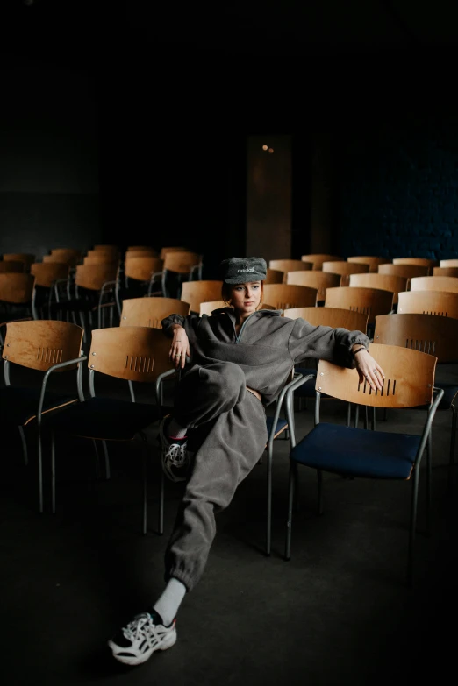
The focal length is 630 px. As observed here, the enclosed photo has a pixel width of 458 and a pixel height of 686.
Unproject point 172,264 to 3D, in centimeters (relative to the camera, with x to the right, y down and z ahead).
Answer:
(-72, -101, 807)

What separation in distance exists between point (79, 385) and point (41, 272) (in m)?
3.97

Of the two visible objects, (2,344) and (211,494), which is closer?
(211,494)

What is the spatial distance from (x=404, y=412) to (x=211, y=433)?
2.33 metres

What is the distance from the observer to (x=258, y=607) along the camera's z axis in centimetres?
229

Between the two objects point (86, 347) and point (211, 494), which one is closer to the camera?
point (211, 494)

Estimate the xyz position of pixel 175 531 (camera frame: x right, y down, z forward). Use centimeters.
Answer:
(-18, 66, 220)

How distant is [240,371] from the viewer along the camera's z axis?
246 centimetres

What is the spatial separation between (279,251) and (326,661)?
28.7 ft

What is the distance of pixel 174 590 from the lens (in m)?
2.09

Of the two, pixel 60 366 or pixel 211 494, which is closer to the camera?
pixel 211 494

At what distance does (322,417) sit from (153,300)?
1355 millimetres

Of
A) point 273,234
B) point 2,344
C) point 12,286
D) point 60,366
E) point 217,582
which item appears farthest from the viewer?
point 273,234

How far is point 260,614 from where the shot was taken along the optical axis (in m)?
2.25

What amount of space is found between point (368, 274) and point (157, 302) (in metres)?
2.15

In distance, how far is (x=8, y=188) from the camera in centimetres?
981

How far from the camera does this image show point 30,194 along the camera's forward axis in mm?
10078

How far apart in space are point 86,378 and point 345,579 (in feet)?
10.3

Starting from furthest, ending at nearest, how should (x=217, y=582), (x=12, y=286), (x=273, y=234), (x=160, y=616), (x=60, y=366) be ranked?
(x=273, y=234), (x=12, y=286), (x=60, y=366), (x=217, y=582), (x=160, y=616)

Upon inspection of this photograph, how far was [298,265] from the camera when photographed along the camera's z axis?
6.54 m

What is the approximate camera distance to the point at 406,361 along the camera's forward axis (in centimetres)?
270

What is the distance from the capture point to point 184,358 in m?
2.83

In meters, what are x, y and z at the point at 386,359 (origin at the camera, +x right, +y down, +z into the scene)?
(0.68, 0.07, 2.75)
